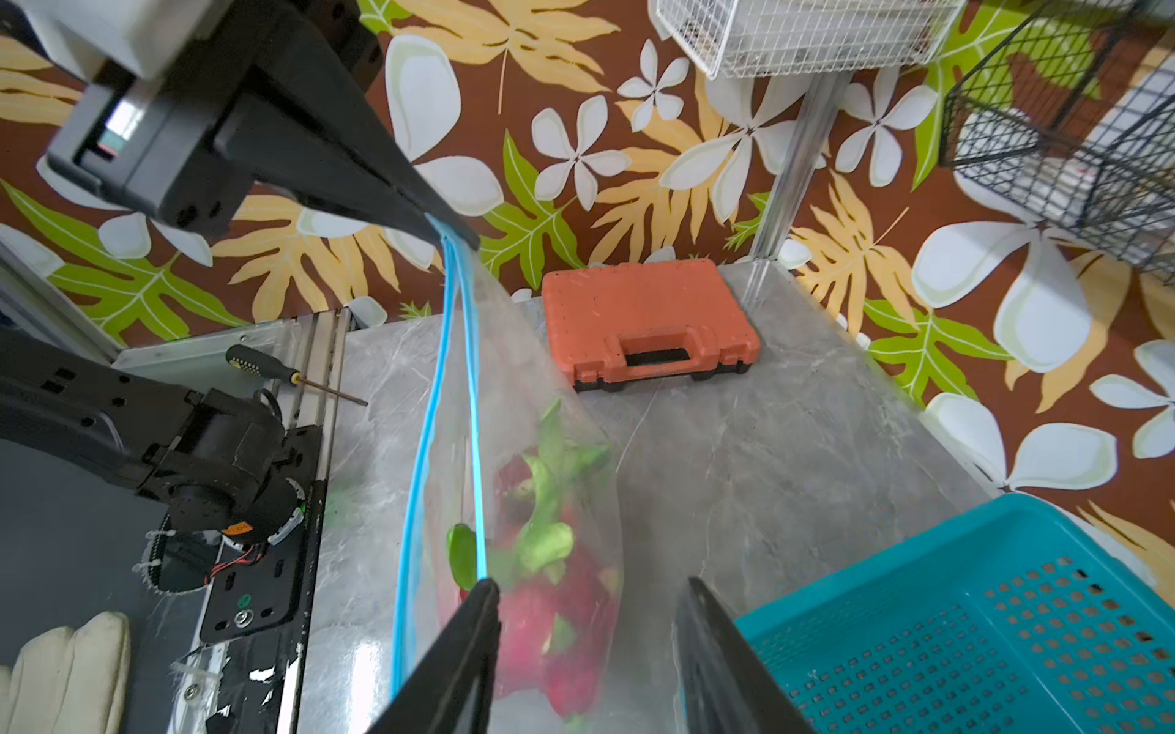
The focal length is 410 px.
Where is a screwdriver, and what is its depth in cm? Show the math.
Pixel: (251, 360)
Endpoints: (226, 352), (367, 401)
Size in pixels = √((367 - 226)² + (401 - 352)²) = 149 px
Physical size ≈ 18.7 cm
Depth = focal length · physical size / size in pixels = 410 · 18.7 / 149 = 51.5 cm
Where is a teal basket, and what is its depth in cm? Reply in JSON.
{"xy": [993, 628], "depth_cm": 37.1}
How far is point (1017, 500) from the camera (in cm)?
34.2
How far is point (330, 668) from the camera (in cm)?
34.6
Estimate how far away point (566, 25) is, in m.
0.463
